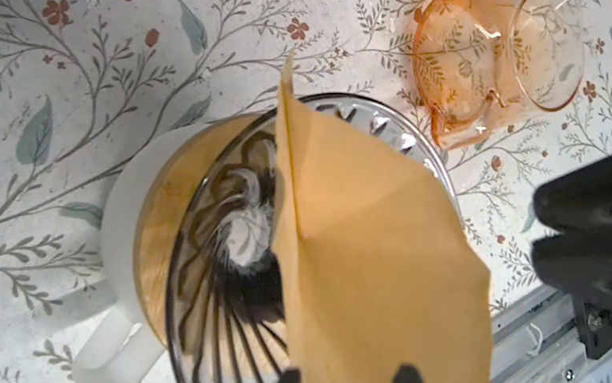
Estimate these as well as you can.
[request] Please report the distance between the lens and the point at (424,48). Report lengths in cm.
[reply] I'd say 37.8 centimetres.
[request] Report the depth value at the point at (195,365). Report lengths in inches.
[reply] About 6.4 inches from the camera.
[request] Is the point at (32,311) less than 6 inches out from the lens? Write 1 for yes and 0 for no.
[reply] 0
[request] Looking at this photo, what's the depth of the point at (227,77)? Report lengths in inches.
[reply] 12.3 inches or so.
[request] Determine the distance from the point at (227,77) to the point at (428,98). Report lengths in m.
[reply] Somewhere around 0.152 metres.
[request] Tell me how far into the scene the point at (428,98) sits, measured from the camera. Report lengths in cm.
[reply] Roughly 38.2 centimetres from the viewpoint.
